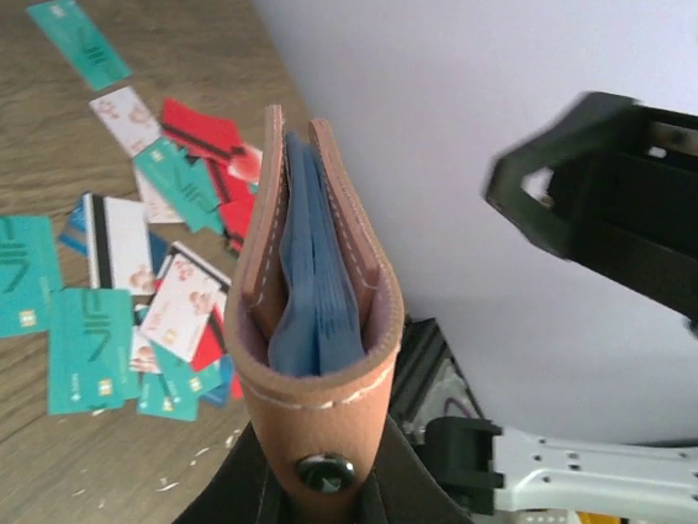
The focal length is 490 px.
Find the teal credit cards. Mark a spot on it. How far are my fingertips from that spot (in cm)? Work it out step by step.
Where the fingertips would meet: pixel (321, 418), depth ≈ 9.5 cm
Teal credit cards: pixel (14, 275), depth ≈ 33.3 cm
Forward = object depth - fingertip depth = 33.3 - 9.5 = 23.8 cm
Right of the fingertips ≈ -21.2 cm
Down from the fingertips ≈ -1.1 cm
Total distance = √(forward² + right² + down²) = √(23.8² + (-21.2)² + (-1.1)²) = 31.9 cm
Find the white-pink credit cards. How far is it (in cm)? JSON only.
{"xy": [181, 306], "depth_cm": 42.5}
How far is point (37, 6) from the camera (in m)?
0.423
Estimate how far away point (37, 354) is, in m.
0.327
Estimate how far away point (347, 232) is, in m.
0.070
